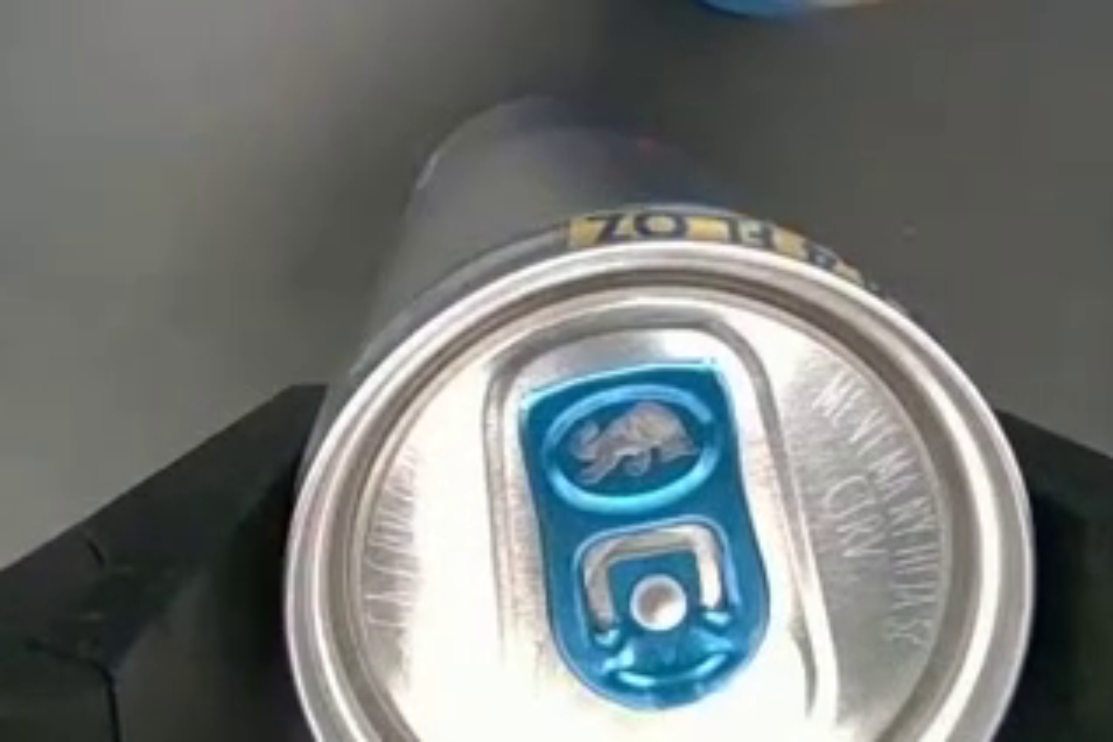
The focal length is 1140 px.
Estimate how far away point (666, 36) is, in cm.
20.6
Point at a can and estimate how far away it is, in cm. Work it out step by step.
Position in the image: (663, 547)
Endpoints: (331, 420), (1010, 692)
Size in the image = √((1010 − 331)² + (692 − 420)²) = 731 px
Actual size ≈ 5.0 cm
Distance = focal length × actual size ÷ size in the image = 1140 × 5.0 ÷ 731 = 7.8 cm
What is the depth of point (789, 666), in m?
0.079
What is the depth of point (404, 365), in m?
0.073
